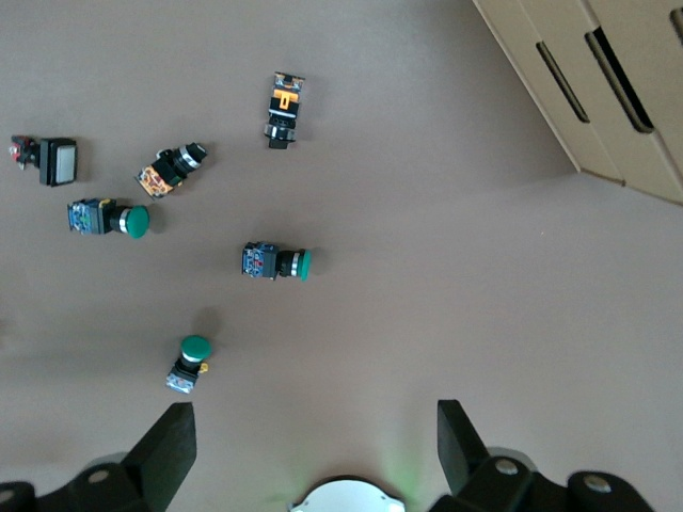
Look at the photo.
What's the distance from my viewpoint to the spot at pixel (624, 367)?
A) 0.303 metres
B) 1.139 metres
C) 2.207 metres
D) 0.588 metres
D)

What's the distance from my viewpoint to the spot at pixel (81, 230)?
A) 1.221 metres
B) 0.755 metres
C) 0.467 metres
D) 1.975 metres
C)

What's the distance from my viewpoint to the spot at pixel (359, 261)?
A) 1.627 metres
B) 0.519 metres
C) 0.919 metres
B)

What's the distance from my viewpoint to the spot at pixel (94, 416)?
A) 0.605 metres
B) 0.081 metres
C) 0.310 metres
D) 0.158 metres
A)

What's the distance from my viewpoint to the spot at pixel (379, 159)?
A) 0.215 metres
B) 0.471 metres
B)

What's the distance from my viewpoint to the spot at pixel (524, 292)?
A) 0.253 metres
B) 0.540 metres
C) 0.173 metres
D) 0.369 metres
B)

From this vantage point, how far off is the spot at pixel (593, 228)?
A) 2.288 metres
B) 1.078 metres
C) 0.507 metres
C)

